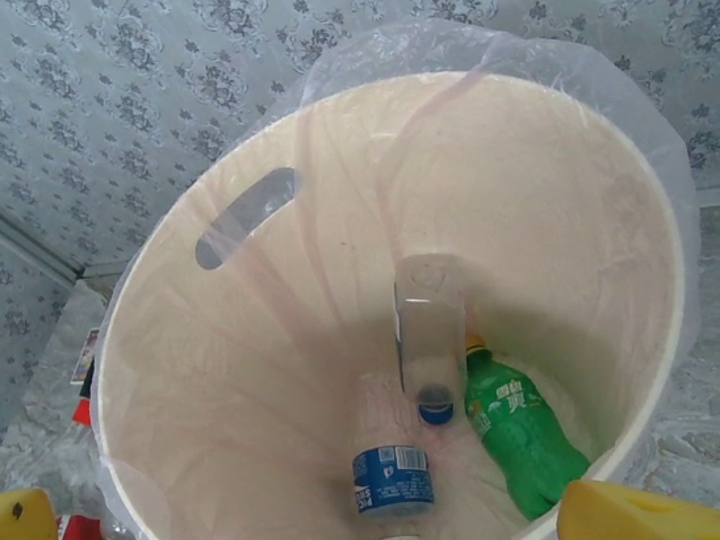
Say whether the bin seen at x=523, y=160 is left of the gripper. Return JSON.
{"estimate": false}
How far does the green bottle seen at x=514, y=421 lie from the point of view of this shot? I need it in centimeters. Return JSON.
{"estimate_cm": 38.9}
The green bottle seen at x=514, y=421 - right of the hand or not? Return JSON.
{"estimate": true}
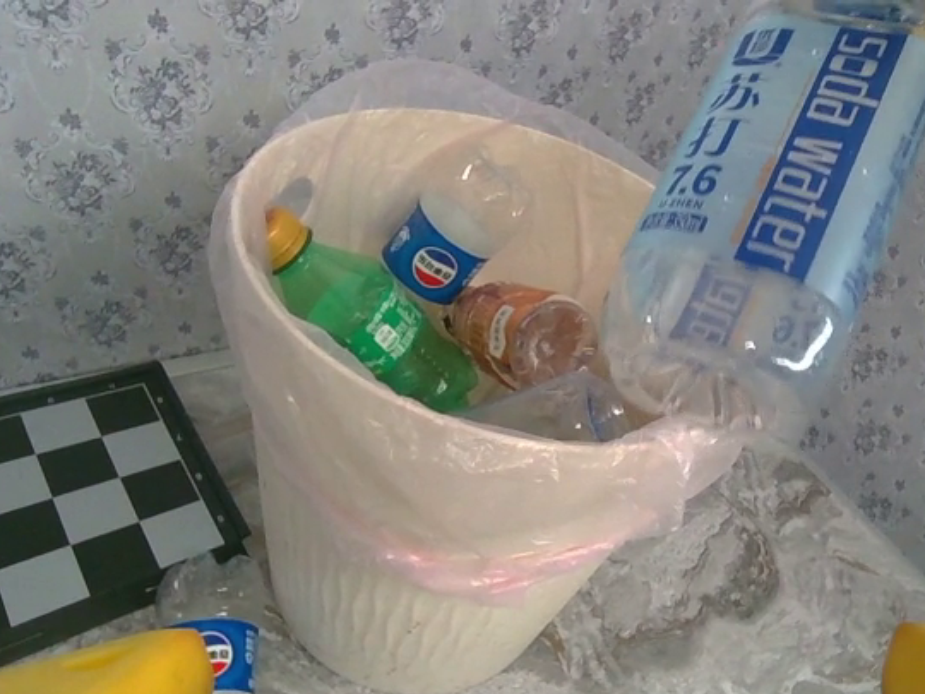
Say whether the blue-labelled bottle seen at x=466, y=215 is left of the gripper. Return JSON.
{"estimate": true}
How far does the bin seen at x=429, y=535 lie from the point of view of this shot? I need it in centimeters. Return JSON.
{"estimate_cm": 27.4}
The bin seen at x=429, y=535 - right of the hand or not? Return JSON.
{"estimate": false}
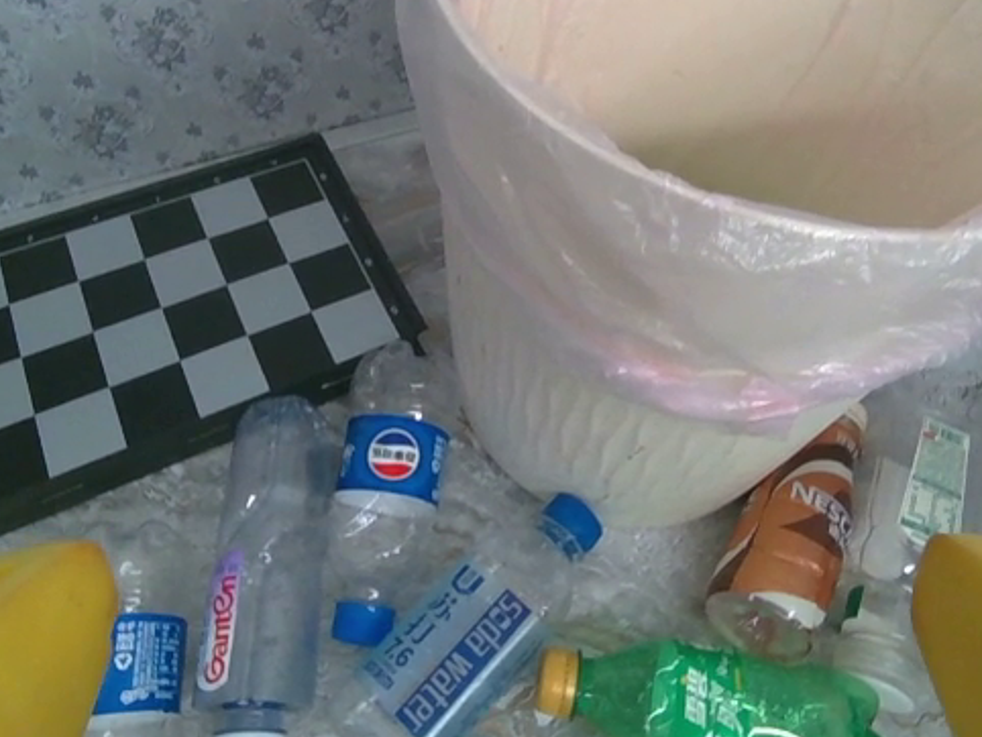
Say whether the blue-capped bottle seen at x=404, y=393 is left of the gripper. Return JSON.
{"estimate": true}
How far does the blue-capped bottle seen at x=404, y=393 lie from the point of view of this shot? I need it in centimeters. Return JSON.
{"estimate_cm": 43.6}
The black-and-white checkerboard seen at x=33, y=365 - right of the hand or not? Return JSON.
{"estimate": false}
